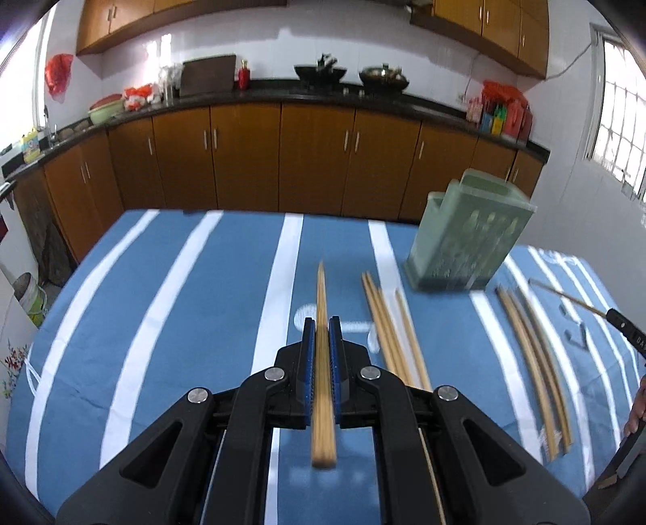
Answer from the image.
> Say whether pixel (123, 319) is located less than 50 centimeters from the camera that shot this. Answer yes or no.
Yes.
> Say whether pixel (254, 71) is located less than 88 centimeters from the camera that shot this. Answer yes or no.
No.
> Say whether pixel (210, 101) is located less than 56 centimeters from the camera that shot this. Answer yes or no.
No.
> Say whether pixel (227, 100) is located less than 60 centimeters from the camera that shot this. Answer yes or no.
No.
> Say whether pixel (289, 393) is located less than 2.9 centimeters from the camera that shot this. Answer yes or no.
No.
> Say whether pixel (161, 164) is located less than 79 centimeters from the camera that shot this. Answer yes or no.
No.
